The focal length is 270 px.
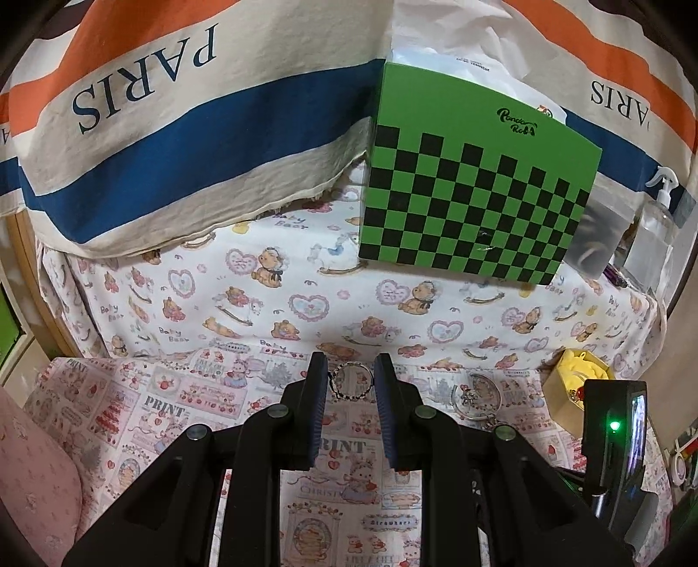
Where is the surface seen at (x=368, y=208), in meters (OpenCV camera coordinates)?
(0.013, -0.052, 0.162)

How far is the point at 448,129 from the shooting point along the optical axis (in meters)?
0.126

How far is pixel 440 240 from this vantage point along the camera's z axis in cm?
17.3

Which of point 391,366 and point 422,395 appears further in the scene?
point 422,395

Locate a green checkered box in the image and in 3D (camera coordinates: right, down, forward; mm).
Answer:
[476,183], at (81, -67, 145)

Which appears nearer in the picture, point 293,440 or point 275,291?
point 293,440

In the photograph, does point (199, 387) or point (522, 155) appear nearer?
point (522, 155)

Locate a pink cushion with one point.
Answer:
(35, 480)

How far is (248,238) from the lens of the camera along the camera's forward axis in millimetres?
208

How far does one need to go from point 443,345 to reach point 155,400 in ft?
1.014

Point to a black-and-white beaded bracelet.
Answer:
(352, 383)

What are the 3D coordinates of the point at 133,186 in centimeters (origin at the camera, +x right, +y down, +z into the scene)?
(-16.9, -8.3, 14.9)

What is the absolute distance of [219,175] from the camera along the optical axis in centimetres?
17.0

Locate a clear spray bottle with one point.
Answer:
[655, 227]

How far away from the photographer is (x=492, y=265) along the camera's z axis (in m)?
0.182

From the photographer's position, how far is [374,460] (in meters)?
0.191

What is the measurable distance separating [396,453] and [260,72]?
0.211 m

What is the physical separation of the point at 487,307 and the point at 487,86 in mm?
192

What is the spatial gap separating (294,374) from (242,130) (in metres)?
0.227

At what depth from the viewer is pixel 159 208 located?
0.167 m

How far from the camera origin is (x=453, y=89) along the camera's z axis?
4.33 inches
